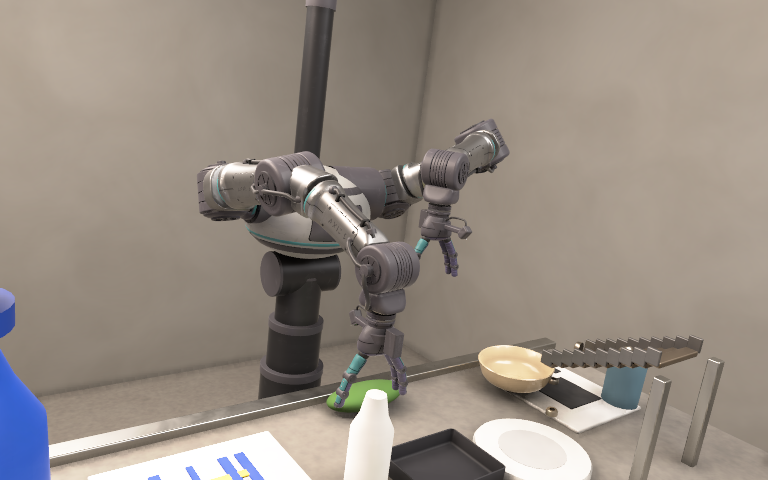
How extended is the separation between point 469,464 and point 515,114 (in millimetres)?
1958

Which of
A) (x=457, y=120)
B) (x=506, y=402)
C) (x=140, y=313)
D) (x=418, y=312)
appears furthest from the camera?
(x=418, y=312)

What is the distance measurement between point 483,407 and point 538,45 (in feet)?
6.042

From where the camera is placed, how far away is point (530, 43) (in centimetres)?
252.0

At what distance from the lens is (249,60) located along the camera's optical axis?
97.60 inches

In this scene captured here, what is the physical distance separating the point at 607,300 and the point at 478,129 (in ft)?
4.694

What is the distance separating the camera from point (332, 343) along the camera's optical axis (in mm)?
3129

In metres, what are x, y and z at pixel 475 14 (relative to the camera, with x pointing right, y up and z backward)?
(0.426, 1.050, -2.765)

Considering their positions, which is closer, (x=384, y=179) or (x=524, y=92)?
(x=384, y=179)

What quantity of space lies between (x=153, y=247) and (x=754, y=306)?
2.195 metres

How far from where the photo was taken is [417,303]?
125.09 inches

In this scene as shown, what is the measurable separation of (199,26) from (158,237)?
858 millimetres

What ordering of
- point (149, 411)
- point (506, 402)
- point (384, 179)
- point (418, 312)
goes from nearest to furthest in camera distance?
point (506, 402) < point (384, 179) < point (149, 411) < point (418, 312)

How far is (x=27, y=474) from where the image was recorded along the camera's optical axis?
52.0 cm

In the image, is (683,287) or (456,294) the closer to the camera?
(683,287)

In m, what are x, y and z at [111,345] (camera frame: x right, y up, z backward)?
(-1.118, -0.433, -2.437)

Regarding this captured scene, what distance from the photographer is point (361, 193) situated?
115.7cm

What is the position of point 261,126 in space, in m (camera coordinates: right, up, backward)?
(-0.533, 0.494, -2.585)

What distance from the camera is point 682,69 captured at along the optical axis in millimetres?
2018

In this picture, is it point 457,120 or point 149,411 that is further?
point 457,120

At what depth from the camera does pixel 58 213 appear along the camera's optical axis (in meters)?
2.196

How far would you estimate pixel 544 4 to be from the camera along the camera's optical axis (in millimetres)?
2456

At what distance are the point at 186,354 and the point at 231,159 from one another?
0.891 meters
